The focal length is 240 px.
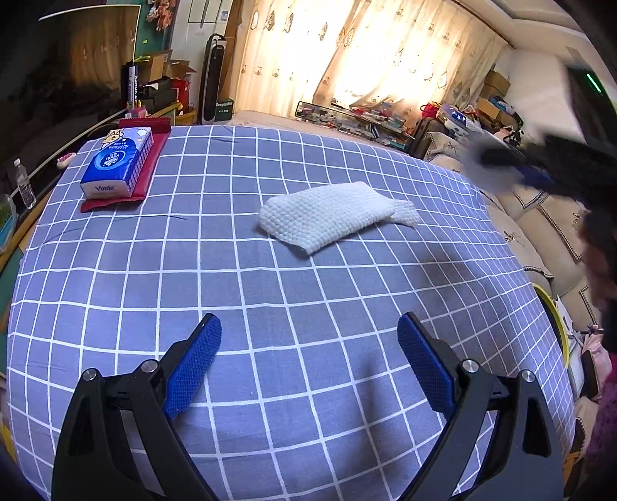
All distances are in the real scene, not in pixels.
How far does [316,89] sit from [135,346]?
272.7 centimetres

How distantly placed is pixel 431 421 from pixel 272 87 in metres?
2.748

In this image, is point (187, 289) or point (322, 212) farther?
point (322, 212)

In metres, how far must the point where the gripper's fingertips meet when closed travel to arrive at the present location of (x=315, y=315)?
0.012

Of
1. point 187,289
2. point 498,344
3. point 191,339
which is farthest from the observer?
point 498,344

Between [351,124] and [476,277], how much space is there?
236.0cm

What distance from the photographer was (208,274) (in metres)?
0.140

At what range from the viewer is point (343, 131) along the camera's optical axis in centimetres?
211.2

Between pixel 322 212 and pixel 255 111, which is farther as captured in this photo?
pixel 255 111

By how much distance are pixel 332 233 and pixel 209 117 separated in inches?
89.78

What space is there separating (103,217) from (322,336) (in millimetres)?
192

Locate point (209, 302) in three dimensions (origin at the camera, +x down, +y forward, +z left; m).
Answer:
(0.028, 0.128, 0.057)

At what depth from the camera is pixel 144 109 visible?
106.7 cm

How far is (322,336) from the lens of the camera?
5.21 inches

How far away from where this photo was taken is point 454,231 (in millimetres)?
263

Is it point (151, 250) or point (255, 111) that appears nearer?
point (151, 250)

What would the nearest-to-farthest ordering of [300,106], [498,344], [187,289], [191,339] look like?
[191,339] < [187,289] < [498,344] < [300,106]

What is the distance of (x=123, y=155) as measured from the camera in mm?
147

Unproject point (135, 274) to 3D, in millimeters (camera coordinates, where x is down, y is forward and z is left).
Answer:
(13, 123, 110)

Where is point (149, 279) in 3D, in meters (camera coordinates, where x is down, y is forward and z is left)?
(0.016, 0.124, 0.098)

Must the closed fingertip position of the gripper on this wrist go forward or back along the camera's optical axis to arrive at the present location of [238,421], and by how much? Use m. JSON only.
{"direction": "back", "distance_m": 0.041}

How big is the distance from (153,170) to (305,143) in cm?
17.1

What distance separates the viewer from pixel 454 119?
1.675 meters

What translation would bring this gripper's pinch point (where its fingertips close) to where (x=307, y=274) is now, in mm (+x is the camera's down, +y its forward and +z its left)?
(-21, 29, 0)

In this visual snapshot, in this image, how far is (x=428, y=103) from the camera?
204.5cm

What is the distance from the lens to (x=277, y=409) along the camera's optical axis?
3.89 inches

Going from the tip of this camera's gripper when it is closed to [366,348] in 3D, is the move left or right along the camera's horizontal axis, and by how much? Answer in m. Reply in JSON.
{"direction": "right", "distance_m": 0.037}
